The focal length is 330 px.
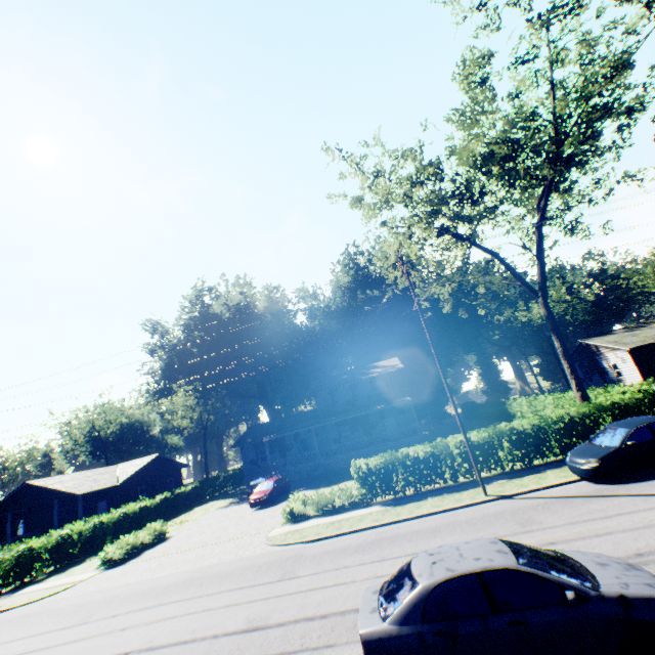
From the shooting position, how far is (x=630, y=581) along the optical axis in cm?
490

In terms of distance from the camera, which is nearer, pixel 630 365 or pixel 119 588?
pixel 119 588

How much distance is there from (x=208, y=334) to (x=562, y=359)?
46.1 metres

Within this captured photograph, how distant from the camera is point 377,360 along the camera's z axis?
221ft

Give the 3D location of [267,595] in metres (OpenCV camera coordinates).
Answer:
(-1.84, 8.22, 10.05)

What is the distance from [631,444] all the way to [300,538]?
44.1 feet

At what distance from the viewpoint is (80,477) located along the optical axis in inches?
1315

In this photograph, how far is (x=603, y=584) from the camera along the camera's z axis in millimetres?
4863

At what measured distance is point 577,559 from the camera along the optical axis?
5.68m

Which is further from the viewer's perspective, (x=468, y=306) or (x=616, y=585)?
(x=468, y=306)

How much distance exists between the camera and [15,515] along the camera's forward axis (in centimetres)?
3559

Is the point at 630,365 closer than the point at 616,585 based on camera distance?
No

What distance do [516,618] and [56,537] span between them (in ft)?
99.7

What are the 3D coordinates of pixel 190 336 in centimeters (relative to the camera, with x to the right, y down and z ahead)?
(-2317, 148, 5553)

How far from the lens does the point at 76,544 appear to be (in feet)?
78.5

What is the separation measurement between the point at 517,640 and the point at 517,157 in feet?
71.2

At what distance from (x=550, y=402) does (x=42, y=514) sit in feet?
169

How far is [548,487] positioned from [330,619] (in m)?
10.1

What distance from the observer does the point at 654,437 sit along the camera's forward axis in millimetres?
11945

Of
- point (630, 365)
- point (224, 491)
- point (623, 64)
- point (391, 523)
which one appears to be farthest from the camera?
point (224, 491)

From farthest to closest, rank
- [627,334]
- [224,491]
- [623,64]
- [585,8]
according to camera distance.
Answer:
1. [224,491]
2. [627,334]
3. [585,8]
4. [623,64]

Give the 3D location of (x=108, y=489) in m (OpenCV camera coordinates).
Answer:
(-22.93, 17.03, 34.38)

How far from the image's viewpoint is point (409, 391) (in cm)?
5247
